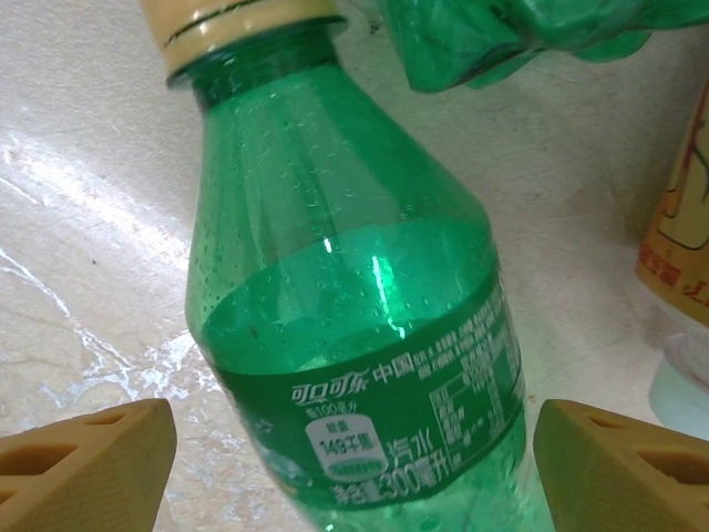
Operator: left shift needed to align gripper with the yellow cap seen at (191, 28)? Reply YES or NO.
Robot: YES
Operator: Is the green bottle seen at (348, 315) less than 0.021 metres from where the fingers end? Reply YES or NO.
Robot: NO
